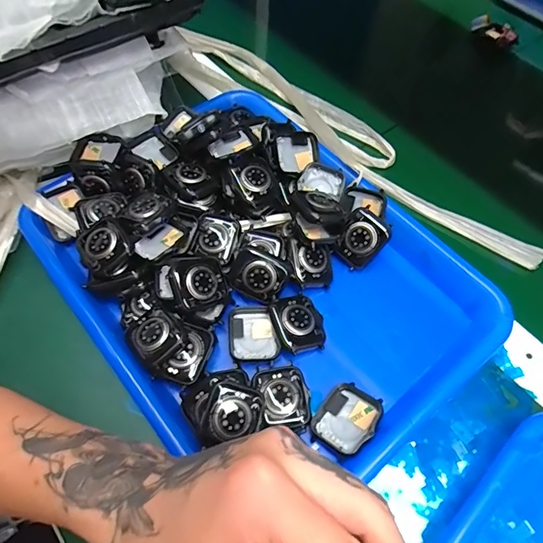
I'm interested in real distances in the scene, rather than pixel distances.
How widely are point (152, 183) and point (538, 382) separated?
0.336 m

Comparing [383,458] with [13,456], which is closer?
[13,456]

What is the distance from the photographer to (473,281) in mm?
325

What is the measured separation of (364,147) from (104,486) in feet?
1.193

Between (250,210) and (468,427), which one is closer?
(468,427)

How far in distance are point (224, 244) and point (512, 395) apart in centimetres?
24.2

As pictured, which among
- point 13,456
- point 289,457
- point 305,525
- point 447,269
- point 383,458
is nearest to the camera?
point 305,525

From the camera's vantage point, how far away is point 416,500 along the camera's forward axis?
0.277 meters

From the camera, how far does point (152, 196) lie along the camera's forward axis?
0.344 m

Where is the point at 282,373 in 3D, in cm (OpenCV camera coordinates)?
(0.8, 7.2, 30.1)

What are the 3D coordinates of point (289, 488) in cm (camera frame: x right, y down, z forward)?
(0.7, 7.9, 15.5)

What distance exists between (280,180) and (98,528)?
28.5 cm

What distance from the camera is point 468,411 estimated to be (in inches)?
11.83

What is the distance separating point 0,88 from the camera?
0.304 meters

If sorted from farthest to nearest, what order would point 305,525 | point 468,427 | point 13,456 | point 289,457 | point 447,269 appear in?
point 447,269, point 468,427, point 13,456, point 289,457, point 305,525

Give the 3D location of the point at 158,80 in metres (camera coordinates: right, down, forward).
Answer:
(-0.098, -0.165, 0.367)

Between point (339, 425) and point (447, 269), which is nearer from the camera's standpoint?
point (339, 425)

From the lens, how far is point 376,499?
17.3 cm

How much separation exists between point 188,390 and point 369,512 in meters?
0.155

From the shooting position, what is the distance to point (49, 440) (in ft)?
0.730

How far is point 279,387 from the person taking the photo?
0.968 feet

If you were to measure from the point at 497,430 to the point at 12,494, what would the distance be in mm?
299

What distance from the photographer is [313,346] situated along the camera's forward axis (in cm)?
31.2
